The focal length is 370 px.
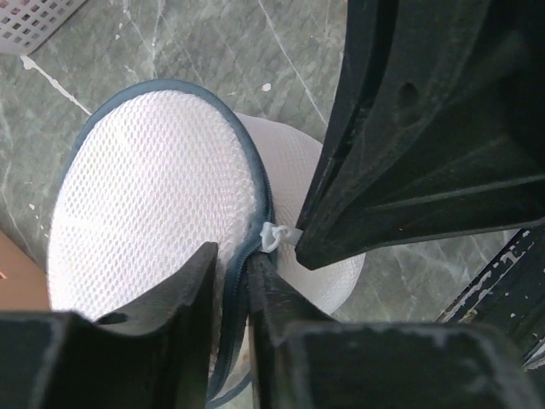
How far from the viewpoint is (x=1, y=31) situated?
269mm

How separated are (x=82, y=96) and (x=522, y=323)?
406 millimetres

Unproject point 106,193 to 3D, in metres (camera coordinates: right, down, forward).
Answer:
(-0.080, -0.005, 0.173)

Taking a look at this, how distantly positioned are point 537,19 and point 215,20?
11.69 inches

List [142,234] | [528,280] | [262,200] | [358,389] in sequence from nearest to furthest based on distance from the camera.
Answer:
[358,389]
[262,200]
[142,234]
[528,280]

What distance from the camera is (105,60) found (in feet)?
1.054

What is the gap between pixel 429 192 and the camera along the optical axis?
0.353 feet

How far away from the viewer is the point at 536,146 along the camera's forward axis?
90mm

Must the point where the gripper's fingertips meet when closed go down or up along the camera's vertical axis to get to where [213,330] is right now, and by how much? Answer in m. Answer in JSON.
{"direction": "down", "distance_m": 0.023}

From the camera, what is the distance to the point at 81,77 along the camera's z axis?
12.71 inches

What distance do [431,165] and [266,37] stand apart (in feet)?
0.812

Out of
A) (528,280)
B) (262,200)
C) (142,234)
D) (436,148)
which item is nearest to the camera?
(436,148)

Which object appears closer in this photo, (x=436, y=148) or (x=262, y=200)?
(x=436, y=148)

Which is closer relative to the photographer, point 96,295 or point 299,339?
point 299,339

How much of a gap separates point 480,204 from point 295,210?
76mm

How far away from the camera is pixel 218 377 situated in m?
0.125

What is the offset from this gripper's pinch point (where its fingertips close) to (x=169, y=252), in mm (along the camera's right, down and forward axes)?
(-29, 3, 10)

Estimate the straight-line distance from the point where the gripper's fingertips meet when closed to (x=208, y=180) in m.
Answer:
0.031

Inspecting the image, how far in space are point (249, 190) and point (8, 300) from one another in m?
0.235

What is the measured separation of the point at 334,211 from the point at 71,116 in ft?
0.991

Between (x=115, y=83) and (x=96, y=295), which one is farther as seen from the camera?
(x=115, y=83)

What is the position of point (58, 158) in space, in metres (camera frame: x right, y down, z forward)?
(-0.196, -0.042, 0.322)

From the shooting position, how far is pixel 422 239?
12.5 centimetres

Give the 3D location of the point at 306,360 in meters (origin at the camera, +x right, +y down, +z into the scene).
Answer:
(0.003, 0.014, 0.032)

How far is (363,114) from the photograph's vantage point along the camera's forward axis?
10.2 centimetres

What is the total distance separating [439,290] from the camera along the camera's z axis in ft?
0.957

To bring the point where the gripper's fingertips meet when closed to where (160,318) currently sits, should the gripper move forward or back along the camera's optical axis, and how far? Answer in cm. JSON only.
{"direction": "back", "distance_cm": 7.5}
